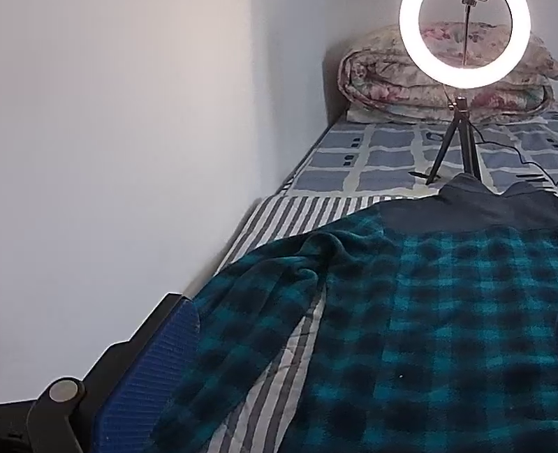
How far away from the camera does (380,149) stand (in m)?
1.129

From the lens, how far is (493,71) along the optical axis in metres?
0.715

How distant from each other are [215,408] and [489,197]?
1.933ft

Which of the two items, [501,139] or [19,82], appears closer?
[19,82]

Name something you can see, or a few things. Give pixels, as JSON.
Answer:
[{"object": "ring light", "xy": [464, 22]}]

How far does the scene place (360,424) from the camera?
378 millimetres

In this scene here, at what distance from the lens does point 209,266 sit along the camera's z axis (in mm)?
689

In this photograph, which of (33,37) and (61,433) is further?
(33,37)

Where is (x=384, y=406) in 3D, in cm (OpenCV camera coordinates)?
(9.6, 17.9, 39.1)

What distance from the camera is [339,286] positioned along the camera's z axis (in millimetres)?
577

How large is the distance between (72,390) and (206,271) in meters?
0.605

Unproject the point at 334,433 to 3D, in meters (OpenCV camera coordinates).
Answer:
(0.043, 0.192, 0.367)

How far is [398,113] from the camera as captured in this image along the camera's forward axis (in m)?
1.322

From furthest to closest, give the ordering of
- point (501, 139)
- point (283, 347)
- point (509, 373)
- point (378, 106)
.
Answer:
point (378, 106), point (501, 139), point (283, 347), point (509, 373)

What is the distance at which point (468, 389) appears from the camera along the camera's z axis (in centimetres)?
38.9

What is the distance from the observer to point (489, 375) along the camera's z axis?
395 mm

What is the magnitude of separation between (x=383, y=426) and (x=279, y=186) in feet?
2.213

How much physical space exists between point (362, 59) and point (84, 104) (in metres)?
1.062
